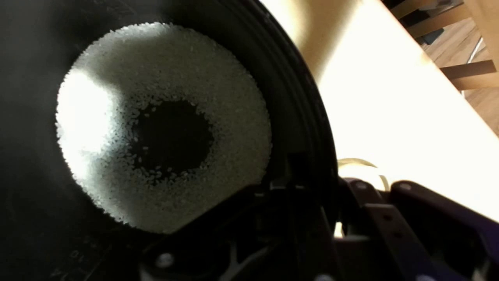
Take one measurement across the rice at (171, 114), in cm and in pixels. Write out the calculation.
Actual size: about 15.0 cm
Opposite edges: (71, 171), (247, 71)
Size in pixels = sqrt((247 - 71)^2 + (171 - 71)^2) = 202 px
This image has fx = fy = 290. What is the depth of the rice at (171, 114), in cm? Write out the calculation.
Distance from the camera = focal length * actual size / size in pixels = 290 * 15.0 / 202 = 21.5 cm
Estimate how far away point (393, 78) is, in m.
0.457
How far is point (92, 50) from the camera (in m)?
0.193
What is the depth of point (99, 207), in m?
0.218
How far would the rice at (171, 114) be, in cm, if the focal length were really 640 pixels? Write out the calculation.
Distance from the camera = focal length * actual size / size in pixels = 640 * 15.0 / 202 = 47.5 cm
